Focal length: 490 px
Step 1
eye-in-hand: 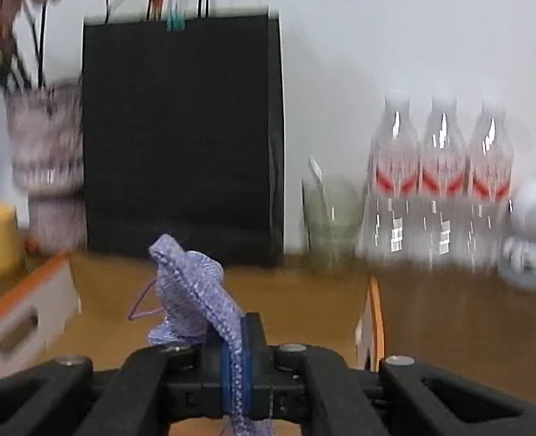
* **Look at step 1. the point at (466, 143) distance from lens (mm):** 595
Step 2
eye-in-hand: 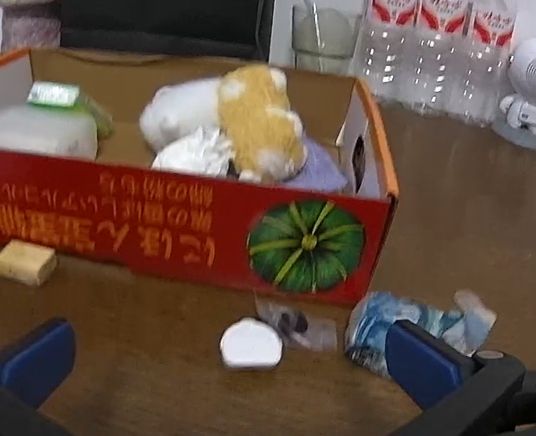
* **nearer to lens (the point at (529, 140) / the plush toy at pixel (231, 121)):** plush toy at pixel (231, 121)
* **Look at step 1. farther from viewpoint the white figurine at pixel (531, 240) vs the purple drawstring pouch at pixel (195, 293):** white figurine
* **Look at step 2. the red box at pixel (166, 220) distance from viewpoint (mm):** 248
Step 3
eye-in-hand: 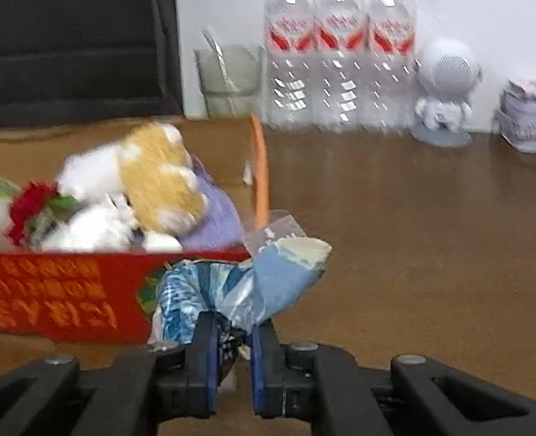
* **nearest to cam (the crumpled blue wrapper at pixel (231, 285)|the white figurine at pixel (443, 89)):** crumpled blue wrapper
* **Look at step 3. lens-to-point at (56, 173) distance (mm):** 461
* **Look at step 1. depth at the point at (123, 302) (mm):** 511
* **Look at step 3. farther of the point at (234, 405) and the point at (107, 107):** point at (107, 107)
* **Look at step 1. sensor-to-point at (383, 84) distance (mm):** 619
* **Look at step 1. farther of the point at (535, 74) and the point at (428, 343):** point at (535, 74)
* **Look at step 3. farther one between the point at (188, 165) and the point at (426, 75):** point at (426, 75)
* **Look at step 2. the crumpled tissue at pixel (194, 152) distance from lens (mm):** 337
